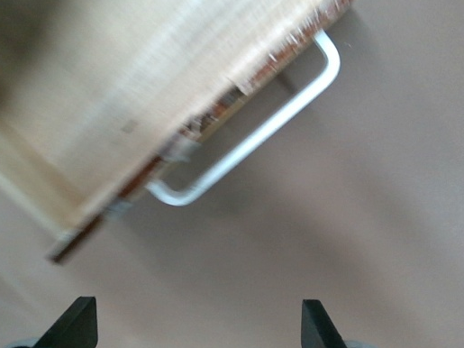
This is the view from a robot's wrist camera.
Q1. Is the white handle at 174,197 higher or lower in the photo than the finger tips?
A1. higher

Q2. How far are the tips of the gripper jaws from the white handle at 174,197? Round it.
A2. approx 12 cm

